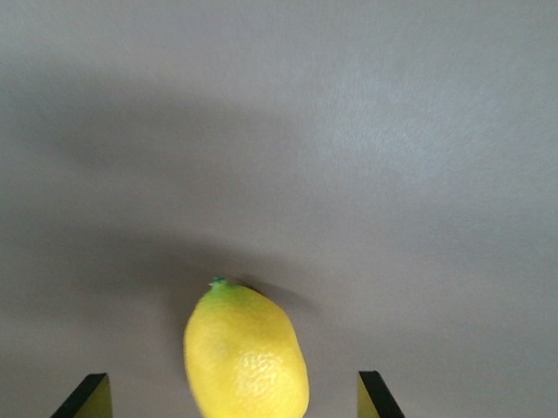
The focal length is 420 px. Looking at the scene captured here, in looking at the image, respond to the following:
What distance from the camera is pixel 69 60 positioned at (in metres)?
0.210

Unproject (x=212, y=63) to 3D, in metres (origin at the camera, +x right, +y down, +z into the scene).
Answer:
(-0.034, -0.074, 0.214)

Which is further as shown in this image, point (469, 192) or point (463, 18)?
point (469, 192)

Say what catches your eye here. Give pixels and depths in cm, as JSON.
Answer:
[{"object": "lemon", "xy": [247, 366], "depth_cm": 19.9}]

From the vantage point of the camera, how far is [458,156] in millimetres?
231

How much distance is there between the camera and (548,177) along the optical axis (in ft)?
0.776

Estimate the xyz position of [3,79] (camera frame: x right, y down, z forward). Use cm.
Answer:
(-14.1, -6.6, 21.0)

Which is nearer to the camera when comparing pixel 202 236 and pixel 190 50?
pixel 190 50

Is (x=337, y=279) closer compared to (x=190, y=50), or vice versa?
(x=190, y=50)

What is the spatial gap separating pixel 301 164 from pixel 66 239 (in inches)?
5.44

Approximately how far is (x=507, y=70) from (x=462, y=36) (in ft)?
0.100

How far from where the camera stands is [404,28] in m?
0.216

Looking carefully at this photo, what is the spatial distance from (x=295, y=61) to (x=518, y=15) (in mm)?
114

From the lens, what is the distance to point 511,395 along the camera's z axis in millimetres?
267

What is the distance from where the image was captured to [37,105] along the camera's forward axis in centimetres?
21.4

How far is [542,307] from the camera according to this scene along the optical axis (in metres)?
0.254

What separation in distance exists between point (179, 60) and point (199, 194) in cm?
7.0

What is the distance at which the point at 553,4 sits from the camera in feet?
0.712
